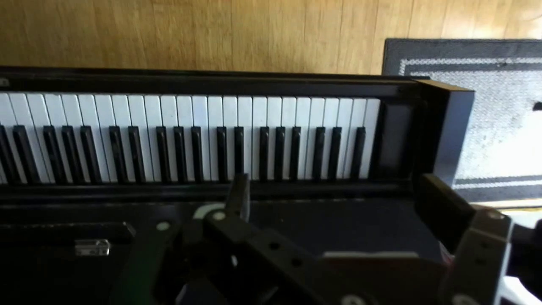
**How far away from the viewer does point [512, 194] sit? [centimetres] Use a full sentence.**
The estimated depth of point [512, 194] from the camera is 146.6 cm.

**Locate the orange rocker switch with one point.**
There isn't an orange rocker switch in this view.

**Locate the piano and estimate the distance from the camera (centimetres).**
[199, 144], 50.6 cm

